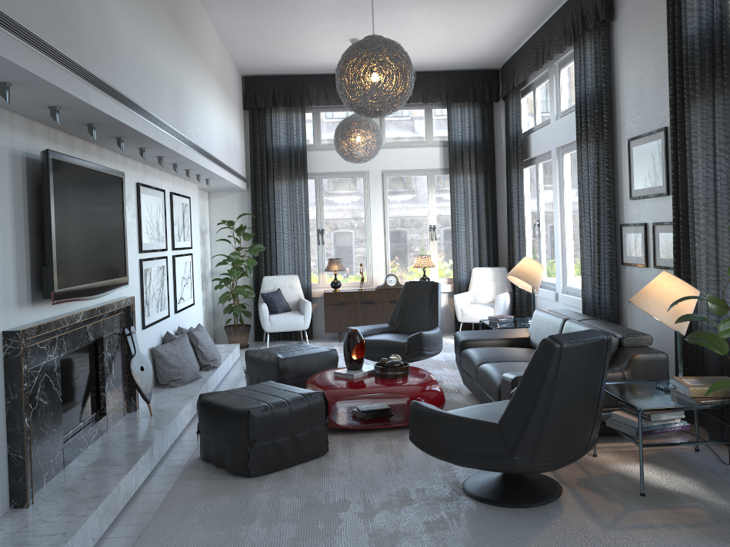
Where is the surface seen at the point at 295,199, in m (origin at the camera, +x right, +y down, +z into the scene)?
(-0.86, -0.92, 8.39)

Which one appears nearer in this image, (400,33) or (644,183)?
(644,183)

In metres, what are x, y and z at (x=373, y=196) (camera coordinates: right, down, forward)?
(0.11, -0.98, 8.58)

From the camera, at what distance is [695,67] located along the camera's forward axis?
13.3 ft

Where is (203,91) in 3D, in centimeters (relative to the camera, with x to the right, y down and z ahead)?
(-137, -154, 569)

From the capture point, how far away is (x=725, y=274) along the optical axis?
3.84 metres

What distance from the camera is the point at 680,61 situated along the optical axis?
164 inches

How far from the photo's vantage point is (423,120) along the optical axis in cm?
858

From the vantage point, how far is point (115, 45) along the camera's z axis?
3.33 metres

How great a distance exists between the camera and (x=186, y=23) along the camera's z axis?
507 centimetres

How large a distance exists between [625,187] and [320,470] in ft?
10.7

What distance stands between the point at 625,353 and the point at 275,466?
6.95ft

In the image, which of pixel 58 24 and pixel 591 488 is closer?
pixel 58 24

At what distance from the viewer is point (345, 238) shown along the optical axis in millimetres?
8610

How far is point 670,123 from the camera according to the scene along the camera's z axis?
4.37 meters

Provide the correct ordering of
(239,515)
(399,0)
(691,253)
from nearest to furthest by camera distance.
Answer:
(239,515), (691,253), (399,0)

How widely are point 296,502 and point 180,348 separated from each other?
2472 mm

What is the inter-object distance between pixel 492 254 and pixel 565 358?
5834 mm

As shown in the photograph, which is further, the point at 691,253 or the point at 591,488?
the point at 691,253

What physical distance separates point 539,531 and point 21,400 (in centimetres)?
227

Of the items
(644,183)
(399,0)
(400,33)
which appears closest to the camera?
(644,183)

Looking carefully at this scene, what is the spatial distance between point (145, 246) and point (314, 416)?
6.83ft

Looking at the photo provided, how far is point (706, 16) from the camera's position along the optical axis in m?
3.84
